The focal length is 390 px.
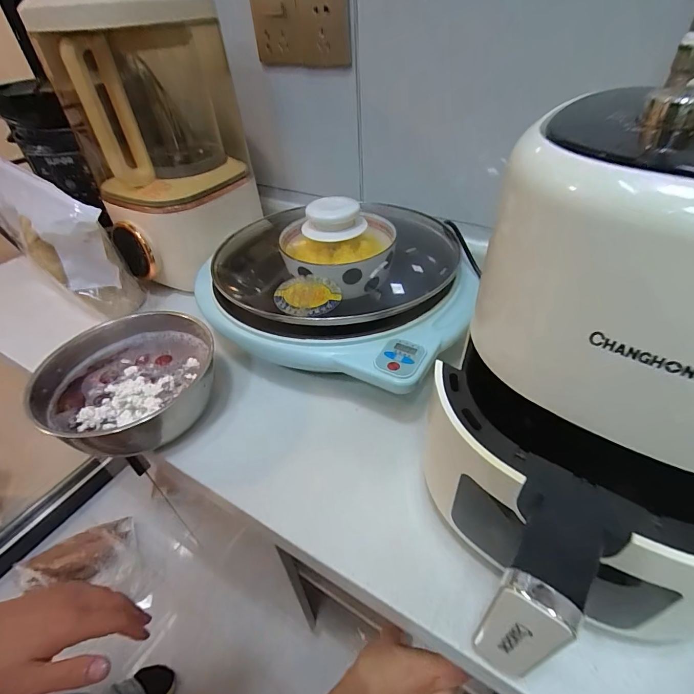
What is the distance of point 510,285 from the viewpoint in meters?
0.278

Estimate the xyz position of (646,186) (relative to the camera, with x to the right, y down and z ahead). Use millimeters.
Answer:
(137, -74, 180)

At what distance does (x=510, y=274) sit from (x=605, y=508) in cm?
15.4

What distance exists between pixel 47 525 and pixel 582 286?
1448 millimetres

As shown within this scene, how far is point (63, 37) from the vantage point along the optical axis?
0.444 metres

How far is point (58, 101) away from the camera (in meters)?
0.546

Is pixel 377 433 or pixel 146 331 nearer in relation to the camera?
pixel 377 433

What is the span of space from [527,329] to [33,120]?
2.506 feet

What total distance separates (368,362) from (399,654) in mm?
326

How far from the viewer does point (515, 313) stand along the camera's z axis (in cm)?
28.5

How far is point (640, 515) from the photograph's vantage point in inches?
8.28

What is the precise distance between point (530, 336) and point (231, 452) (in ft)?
1.053

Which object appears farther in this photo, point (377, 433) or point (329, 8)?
point (329, 8)

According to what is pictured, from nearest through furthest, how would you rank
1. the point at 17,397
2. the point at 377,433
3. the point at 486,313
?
1. the point at 486,313
2. the point at 377,433
3. the point at 17,397

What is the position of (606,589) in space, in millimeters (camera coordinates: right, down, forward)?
(148, 139, 224)

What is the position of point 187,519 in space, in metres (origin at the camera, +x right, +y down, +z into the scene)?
(-0.490, 0.530, 1.204)

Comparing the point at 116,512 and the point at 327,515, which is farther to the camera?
the point at 116,512

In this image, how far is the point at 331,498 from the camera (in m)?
0.386

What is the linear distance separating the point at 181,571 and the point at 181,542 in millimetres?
82

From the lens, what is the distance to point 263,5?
1.930 feet

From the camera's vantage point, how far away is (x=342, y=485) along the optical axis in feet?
1.298

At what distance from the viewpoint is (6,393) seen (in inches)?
77.39

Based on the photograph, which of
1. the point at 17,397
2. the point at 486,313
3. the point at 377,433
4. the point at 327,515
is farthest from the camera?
the point at 17,397
